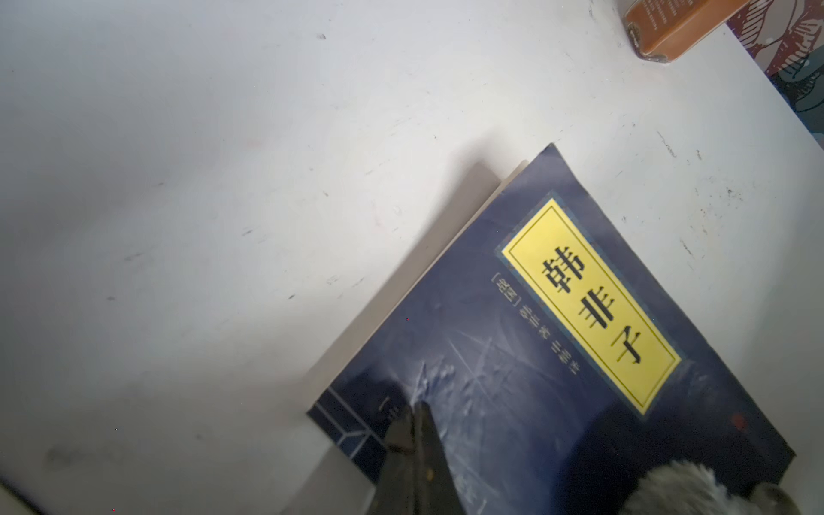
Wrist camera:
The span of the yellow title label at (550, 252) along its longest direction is 9.2 cm.
